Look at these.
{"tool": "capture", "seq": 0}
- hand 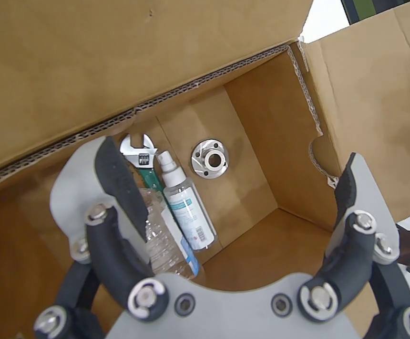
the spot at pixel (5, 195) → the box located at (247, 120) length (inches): 11.5
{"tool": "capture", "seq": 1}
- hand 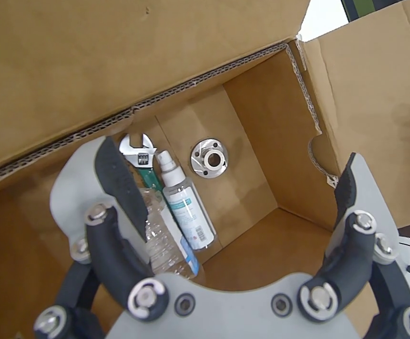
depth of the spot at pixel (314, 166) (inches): 9.7
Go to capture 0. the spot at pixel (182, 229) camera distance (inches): 12.2
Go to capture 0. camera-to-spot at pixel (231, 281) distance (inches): 11.6
